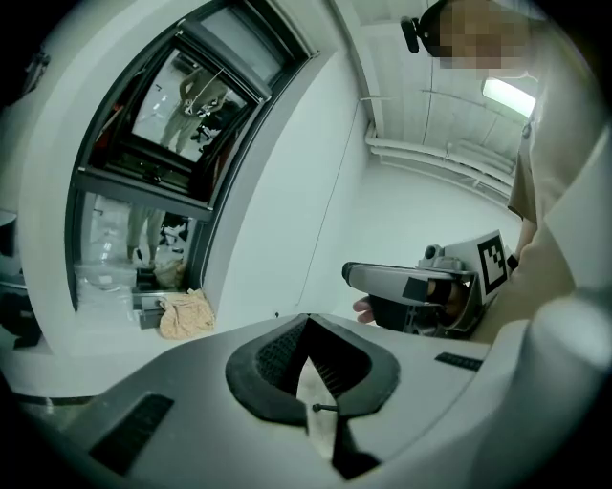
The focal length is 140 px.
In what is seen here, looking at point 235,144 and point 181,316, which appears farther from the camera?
point 235,144

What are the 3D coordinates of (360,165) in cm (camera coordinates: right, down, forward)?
(70.8, -102.5, 169.7)

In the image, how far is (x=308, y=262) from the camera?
4.433ft

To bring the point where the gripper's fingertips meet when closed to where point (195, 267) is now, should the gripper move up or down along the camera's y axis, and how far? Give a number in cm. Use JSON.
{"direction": "down", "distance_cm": 10.4}

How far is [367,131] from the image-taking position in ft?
4.89

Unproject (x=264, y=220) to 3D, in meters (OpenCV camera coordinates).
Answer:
(-0.226, -0.127, 0.751)

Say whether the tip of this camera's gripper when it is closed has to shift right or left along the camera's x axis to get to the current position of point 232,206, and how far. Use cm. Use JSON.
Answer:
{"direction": "left", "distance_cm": 40.0}

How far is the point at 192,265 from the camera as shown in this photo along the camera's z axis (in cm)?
83.2

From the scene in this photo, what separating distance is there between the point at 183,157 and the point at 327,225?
1.46 m

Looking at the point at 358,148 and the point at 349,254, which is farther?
the point at 349,254

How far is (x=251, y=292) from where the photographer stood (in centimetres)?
85.3

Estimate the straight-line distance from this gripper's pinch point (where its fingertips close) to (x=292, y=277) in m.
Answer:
1.12

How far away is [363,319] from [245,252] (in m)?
0.67

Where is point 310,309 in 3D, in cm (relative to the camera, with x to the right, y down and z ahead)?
(4.7, 87.5, 181.5)

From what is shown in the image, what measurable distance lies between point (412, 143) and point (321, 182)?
4.262 ft

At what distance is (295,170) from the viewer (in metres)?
0.81

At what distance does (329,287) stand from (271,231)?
4.583ft

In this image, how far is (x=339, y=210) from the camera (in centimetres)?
154.7

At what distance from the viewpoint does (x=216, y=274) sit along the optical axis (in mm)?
713

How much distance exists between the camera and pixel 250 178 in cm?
67.5

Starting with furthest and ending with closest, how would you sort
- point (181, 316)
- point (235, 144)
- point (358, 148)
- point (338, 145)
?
point (358, 148), point (338, 145), point (235, 144), point (181, 316)

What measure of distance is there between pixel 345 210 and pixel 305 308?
1.27 metres

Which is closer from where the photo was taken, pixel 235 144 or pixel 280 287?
pixel 235 144

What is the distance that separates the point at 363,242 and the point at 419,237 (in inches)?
28.24

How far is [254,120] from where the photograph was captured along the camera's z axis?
2.313 ft

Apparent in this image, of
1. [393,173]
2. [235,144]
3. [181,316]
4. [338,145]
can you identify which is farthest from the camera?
[393,173]

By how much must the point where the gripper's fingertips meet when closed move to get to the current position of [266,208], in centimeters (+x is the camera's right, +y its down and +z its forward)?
(-22.0, -23.9, 62.4)
